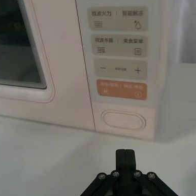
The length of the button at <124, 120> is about 58 mm.
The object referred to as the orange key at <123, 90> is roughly 60 mm long.
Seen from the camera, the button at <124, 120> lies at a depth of 255 mm.
